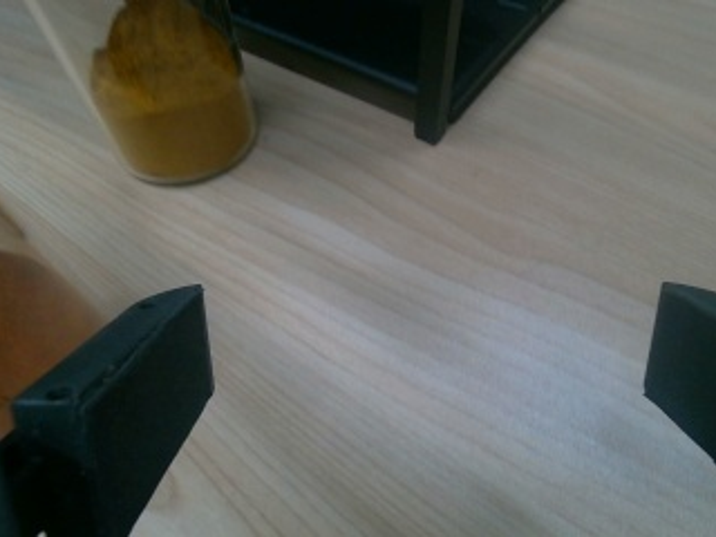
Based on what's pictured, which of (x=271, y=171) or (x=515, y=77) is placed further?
(x=515, y=77)

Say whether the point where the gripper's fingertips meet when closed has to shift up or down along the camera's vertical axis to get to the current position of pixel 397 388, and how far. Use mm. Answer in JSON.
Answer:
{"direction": "down", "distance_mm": 24}

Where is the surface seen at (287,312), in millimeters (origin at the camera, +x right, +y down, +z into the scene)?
(-20, 12, 139)

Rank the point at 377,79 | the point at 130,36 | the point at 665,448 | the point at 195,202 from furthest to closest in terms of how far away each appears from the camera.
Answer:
the point at 377,79 → the point at 195,202 → the point at 130,36 → the point at 665,448

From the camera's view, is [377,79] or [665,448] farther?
[377,79]

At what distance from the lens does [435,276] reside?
14.3 centimetres

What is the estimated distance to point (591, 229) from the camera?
5.96 inches

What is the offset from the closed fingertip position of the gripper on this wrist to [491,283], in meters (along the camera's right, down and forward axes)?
(0.025, -0.002, 0.029)

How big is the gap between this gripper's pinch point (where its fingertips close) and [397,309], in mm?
26

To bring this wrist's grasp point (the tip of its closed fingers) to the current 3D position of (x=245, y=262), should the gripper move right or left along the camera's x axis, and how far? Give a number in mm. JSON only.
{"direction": "left", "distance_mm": 48}

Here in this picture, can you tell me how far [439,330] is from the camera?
0.134 m

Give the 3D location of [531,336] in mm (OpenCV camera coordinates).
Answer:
(48, 19, 131)

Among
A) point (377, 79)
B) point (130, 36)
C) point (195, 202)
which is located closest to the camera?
point (130, 36)

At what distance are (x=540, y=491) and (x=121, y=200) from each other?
0.153 meters

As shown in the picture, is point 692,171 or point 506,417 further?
point 692,171

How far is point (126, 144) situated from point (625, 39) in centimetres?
21.3

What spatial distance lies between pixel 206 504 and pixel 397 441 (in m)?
0.045

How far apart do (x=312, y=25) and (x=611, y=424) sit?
19.4cm

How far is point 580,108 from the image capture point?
0.615 ft

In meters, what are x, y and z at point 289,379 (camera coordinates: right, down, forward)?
(-0.018, 0.029, 0.127)

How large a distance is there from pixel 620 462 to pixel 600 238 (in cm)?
6.8

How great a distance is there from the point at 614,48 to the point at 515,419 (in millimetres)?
181

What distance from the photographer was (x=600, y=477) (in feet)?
0.360

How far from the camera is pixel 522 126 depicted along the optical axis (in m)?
0.182

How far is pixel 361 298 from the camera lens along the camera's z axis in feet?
0.460

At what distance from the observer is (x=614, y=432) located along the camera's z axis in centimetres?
11.5

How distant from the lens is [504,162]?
0.559 feet
